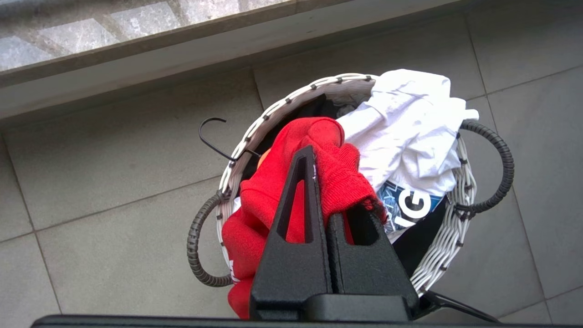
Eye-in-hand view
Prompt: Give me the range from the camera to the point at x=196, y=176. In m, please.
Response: 0.724 m

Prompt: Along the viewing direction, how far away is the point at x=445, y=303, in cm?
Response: 53.0 cm

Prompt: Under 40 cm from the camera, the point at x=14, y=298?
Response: No

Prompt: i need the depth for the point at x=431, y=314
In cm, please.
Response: 51.5 cm

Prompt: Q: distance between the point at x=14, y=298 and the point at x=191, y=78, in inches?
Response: 25.5 in

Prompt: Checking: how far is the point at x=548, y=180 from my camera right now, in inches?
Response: 31.6 in

